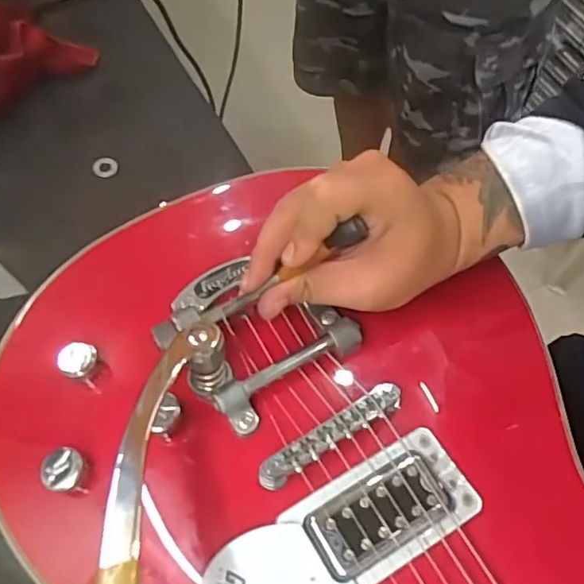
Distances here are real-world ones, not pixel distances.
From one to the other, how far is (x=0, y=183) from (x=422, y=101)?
558 millimetres

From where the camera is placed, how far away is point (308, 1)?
830 mm

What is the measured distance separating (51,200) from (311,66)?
0.615 metres

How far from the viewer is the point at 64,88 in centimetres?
49.0

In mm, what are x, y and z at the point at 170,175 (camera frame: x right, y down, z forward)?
(-100, -95, 460)

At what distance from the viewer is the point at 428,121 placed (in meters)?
0.806

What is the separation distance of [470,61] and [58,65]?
1.609 feet

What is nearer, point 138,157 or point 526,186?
point 526,186

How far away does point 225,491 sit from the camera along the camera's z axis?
0.283 metres

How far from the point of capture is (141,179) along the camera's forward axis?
45.8cm

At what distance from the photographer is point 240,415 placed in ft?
0.954

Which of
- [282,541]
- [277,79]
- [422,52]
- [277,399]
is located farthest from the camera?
[277,79]

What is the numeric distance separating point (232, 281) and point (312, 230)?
0.092 meters

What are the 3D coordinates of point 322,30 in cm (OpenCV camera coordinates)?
(4.5, -39.3, 86.3)

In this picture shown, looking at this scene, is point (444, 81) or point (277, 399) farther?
point (444, 81)

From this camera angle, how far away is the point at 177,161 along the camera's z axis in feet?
1.527

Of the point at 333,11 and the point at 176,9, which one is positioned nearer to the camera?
the point at 333,11

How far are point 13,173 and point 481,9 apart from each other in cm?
53.8

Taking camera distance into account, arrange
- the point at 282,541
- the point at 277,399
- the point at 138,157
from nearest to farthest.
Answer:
the point at 282,541 → the point at 277,399 → the point at 138,157

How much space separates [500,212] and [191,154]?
25.8 cm

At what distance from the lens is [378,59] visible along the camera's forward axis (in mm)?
907

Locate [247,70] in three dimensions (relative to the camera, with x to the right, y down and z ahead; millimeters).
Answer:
(-132, -650, 1671)

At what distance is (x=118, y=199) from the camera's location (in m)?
0.443
